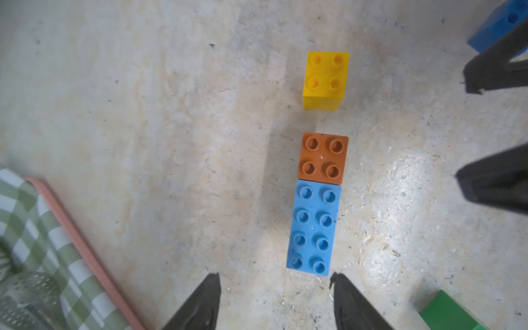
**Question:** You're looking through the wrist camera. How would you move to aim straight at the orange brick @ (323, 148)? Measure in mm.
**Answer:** 37 to the right, then 46 up

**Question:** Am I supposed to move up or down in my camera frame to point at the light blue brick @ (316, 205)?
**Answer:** up

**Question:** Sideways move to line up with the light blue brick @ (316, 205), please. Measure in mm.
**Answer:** 33 to the right

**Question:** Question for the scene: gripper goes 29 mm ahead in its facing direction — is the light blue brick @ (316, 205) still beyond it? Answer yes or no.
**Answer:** yes

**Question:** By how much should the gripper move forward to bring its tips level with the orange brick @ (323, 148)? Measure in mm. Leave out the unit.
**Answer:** 56

